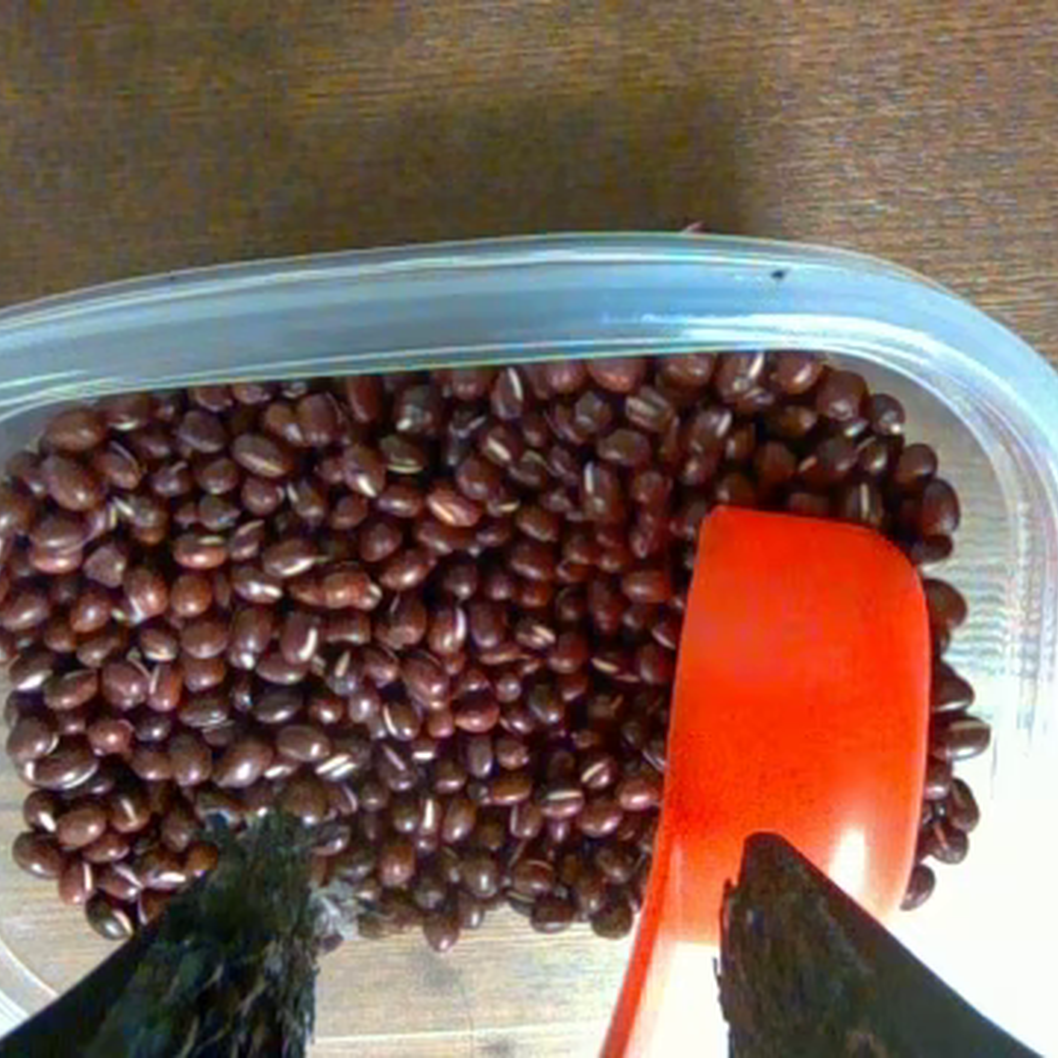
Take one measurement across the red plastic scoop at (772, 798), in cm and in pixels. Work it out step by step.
True span ≈ 3.0 cm
Edge pixels: (666, 779), (915, 824)
Span in the image = √((915 − 666)² + (824 − 779)²) = 253 px
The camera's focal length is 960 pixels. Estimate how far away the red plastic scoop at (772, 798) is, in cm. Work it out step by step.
Depth = focal length × true span ÷ span in the image = 960 × 3.0 ÷ 253 = 11.4 cm
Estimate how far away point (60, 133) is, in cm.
16.3
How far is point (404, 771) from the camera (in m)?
0.145
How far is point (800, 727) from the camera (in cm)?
11.1
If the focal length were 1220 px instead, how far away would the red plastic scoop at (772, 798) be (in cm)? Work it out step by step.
Depth = focal length × true span ÷ span in the image = 1220 × 3.0 ÷ 253 = 14.5 cm
